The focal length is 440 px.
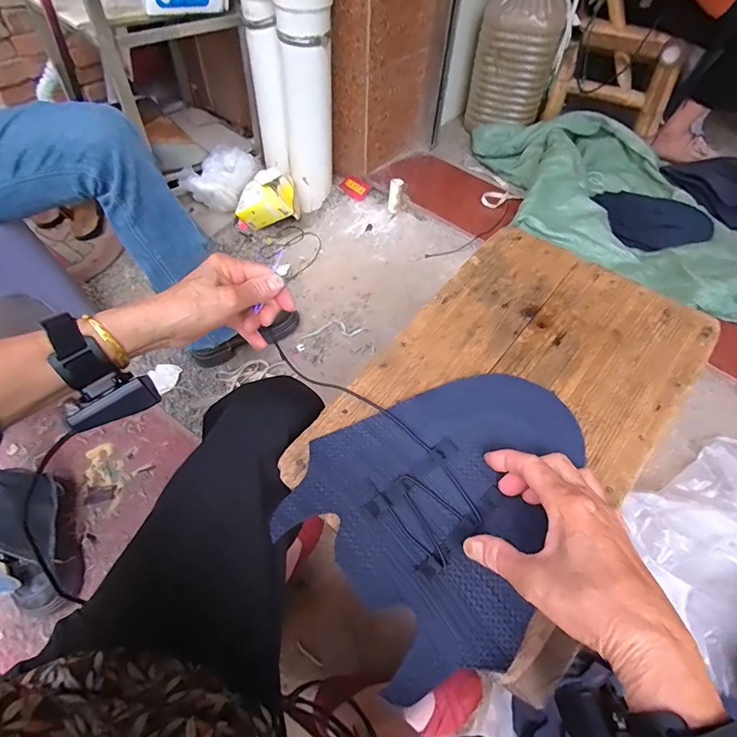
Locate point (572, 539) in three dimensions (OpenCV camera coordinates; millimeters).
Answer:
(125, 104, 266)

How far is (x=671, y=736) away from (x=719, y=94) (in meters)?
1.461

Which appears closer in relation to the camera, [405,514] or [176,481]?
[405,514]

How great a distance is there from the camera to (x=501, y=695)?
23.13 inches

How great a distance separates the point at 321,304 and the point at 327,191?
1.127ft

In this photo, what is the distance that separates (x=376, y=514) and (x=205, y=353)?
71.5 cm

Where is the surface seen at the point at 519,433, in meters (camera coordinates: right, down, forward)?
(0.129, 0.056, 0.372)

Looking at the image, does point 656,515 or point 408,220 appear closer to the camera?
point 656,515

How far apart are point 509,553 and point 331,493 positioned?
0.463 feet

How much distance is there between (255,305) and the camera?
1.381 ft

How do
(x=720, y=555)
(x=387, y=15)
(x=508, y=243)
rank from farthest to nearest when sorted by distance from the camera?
1. (x=387, y=15)
2. (x=720, y=555)
3. (x=508, y=243)

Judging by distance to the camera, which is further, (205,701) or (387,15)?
(387,15)

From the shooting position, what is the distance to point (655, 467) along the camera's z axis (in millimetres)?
775

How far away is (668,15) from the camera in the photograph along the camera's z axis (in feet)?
3.143

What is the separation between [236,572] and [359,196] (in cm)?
97.4

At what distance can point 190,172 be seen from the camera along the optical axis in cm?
110.7

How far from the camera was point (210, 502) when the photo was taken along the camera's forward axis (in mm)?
447

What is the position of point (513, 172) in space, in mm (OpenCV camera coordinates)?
(374, -507, 1124)

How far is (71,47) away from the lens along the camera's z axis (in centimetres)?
115.8

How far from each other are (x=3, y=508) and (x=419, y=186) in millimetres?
1086

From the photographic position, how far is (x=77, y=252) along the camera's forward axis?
112.7cm

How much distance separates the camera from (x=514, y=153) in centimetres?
115.6

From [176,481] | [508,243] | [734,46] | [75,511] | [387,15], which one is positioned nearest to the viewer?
[176,481]
